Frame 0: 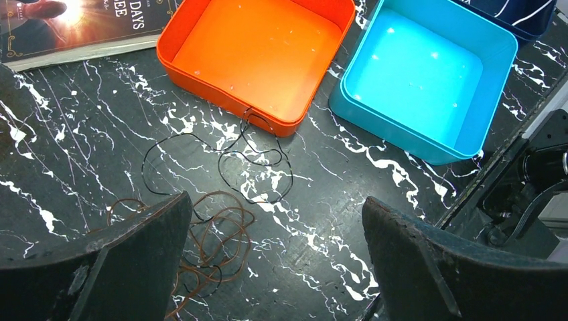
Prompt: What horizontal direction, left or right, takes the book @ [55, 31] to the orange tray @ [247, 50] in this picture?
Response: right

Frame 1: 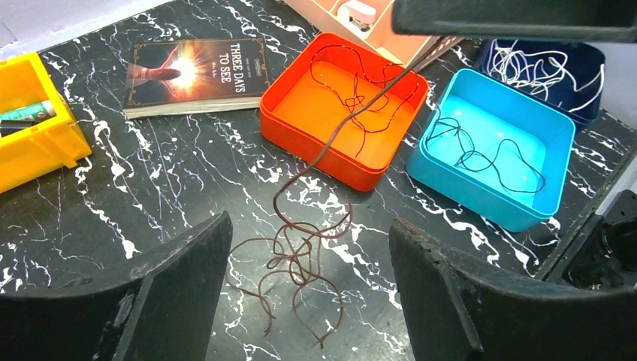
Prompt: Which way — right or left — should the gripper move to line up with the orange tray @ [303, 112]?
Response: left

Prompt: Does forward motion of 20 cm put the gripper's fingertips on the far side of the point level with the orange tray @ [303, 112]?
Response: No

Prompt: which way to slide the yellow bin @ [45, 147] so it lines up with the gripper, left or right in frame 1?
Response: right

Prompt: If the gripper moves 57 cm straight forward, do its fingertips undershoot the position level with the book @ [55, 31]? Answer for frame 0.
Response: No

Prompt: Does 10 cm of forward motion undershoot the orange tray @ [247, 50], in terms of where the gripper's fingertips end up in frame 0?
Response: Yes

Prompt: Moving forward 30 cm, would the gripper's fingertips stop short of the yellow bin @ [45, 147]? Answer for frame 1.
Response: No

